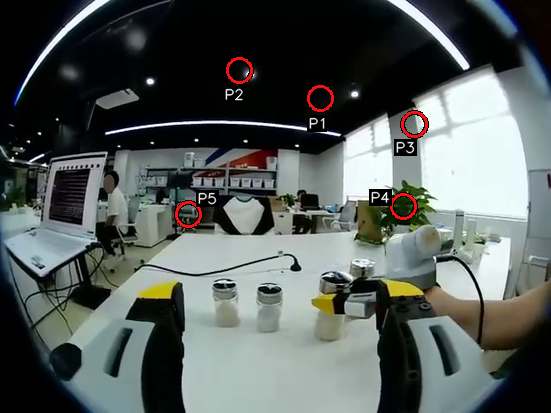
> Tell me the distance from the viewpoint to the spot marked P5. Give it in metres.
4.17 m
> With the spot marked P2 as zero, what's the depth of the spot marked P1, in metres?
0.79 m
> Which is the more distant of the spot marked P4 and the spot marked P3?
The spot marked P3
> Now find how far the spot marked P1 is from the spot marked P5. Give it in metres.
4.02 m
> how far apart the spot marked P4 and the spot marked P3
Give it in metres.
2.28 m
